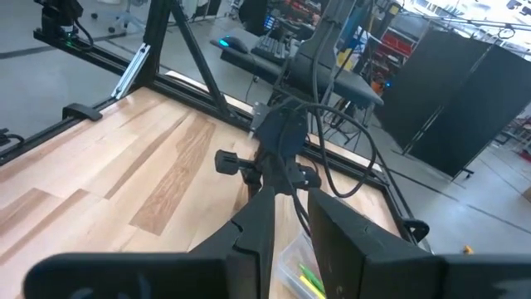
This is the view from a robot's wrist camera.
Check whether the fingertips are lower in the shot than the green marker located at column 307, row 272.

nope

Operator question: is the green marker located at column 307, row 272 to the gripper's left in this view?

nope

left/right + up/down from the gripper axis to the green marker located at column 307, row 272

right 2.0 inches, then down 10.0 inches

